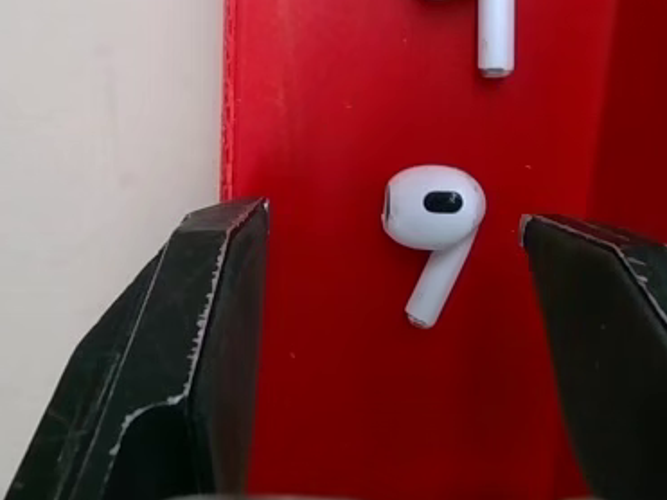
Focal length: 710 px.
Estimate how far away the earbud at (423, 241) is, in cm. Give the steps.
Physical size ≈ 1.7 cm
Edge pixels: (383, 226), (467, 259)
Size in the image = √((467 − 383)² + (259 − 226)²) = 90 px
Depth = focal length × physical size / size in the image = 710 × 1.7 / 90 = 13.4 cm
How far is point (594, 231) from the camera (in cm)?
9.0
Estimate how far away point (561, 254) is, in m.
0.096
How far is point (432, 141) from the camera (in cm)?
13.2
